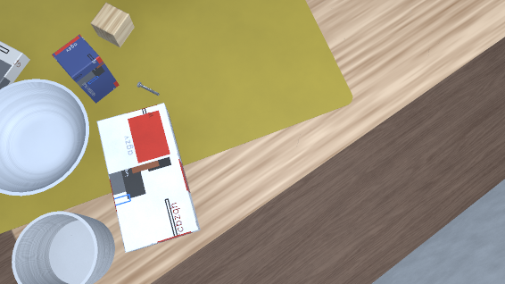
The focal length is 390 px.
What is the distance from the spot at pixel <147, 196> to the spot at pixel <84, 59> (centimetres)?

12.9 centimetres.

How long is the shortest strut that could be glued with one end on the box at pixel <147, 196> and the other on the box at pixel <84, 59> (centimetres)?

3.2 centimetres.

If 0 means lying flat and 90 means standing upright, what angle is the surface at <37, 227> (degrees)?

88°.

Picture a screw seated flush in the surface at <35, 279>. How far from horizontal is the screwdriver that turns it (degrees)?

1°.

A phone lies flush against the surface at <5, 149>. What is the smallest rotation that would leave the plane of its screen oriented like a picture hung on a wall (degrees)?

55°.

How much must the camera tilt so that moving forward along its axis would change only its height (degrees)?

14°.

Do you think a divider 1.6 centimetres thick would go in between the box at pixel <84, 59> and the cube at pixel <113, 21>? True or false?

True.

